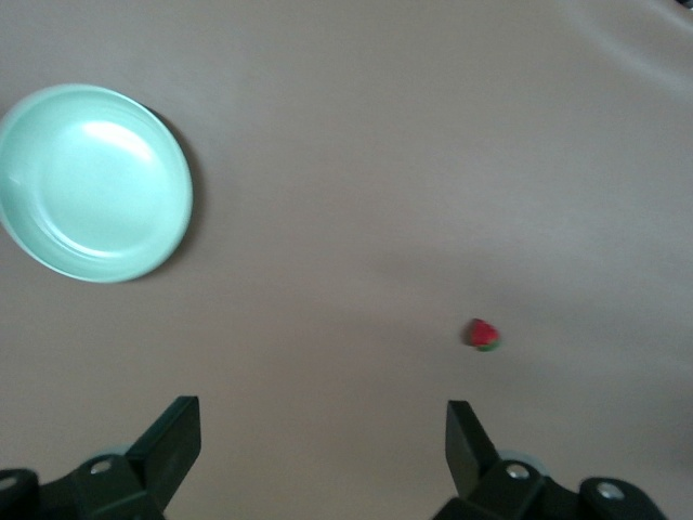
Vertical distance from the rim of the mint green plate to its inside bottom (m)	0.02 m
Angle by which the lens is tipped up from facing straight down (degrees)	10°
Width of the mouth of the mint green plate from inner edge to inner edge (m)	0.19 m
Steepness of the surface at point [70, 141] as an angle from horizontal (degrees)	6°
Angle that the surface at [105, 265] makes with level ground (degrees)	26°
